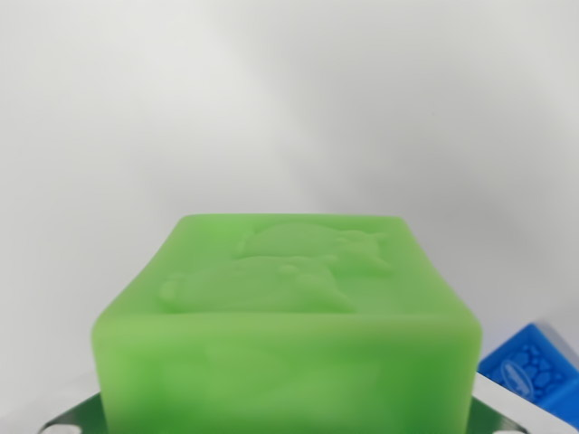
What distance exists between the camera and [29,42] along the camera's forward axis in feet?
0.725

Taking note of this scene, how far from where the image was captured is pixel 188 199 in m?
0.243

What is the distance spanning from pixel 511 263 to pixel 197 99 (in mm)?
188

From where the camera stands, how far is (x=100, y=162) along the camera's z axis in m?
0.237

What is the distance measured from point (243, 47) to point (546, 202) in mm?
175

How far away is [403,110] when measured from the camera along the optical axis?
22.9cm

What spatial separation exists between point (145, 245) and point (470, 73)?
18.9cm

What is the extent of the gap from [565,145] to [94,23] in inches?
9.41

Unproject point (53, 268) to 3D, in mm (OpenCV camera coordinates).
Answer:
(-133, 28, 254)

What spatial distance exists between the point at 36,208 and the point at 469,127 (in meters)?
0.228

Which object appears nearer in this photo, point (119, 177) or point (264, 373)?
point (264, 373)

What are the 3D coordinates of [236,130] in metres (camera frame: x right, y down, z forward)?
(-0.030, -0.045, 0.233)

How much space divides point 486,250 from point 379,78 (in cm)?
10.9

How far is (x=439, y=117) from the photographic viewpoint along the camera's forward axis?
23.0cm

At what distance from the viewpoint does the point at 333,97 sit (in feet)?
0.747

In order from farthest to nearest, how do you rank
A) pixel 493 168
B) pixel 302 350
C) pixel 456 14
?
pixel 493 168 > pixel 456 14 > pixel 302 350

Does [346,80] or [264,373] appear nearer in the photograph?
[264,373]

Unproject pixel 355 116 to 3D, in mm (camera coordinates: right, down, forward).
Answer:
(29, -52, 230)

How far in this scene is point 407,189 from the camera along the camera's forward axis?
0.790ft

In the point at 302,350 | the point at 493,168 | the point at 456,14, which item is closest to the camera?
the point at 302,350

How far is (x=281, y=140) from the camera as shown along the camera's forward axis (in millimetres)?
234

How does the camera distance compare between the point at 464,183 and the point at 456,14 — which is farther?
the point at 464,183

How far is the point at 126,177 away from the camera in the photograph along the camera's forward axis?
0.239 metres
